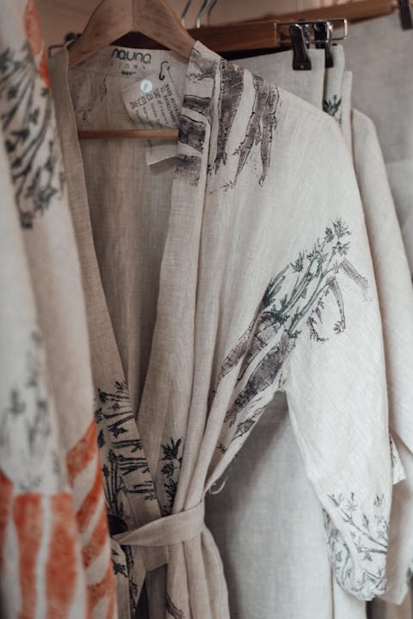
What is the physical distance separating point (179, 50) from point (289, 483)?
18.5 inches

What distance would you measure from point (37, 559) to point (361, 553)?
396 millimetres

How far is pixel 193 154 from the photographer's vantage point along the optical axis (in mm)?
580

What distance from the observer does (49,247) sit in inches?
13.3

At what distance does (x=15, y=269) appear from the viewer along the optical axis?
30 centimetres

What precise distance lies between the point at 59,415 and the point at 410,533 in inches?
19.7

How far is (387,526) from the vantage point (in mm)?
601

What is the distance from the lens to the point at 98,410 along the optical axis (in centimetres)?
56

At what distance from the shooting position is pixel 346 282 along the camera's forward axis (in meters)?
0.61

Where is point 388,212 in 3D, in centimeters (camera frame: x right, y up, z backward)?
(19, 10, -66)

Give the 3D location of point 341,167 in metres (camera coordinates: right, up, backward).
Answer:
(0.13, 0.14, -0.61)

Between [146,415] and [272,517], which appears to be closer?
[146,415]

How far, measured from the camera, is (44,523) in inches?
12.4

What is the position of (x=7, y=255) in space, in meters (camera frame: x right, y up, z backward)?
(-0.10, 0.03, -0.30)

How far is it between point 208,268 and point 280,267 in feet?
0.26

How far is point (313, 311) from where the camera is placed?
2.04 ft

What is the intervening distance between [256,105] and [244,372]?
262 millimetres

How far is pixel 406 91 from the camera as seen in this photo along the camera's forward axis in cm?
82

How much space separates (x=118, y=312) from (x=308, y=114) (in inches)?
10.7

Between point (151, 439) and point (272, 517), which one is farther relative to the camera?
point (272, 517)

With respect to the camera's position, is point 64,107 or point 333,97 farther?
point 333,97
